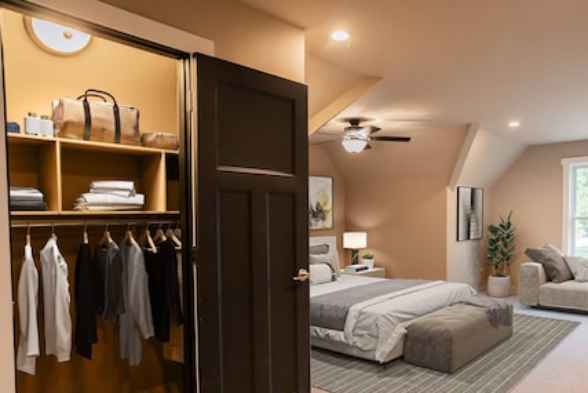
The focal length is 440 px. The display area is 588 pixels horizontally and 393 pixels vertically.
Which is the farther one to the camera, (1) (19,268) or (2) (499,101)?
(2) (499,101)

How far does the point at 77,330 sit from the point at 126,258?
47 cm

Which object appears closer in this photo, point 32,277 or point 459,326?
point 32,277

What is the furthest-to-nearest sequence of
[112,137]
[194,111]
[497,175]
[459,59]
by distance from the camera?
1. [497,175]
2. [459,59]
3. [112,137]
4. [194,111]

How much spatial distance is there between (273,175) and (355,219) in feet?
17.4

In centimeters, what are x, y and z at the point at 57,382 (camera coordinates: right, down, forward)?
(-140, 112, 272)

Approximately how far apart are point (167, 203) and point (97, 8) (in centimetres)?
125

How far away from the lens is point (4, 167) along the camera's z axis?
6.05ft

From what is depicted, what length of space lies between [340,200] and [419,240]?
161 cm

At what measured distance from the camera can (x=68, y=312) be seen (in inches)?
98.3

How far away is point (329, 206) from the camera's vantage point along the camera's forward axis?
7320mm

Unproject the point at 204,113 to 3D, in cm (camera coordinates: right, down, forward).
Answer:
(-44, -41, 232)

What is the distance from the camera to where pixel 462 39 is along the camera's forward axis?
2935 millimetres

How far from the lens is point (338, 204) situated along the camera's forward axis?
769 centimetres

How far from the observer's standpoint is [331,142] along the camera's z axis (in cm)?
705

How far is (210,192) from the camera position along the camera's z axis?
2337 mm

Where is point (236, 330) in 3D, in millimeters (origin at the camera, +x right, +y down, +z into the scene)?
(-312, 744, 2422)

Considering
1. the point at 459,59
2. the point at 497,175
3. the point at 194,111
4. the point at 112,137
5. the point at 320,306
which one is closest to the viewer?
the point at 194,111

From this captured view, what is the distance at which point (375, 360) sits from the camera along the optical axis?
369 cm

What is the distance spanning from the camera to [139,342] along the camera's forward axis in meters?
2.74

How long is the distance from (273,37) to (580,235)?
6.14 meters

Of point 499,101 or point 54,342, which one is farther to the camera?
point 499,101

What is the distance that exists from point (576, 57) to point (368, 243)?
489 cm
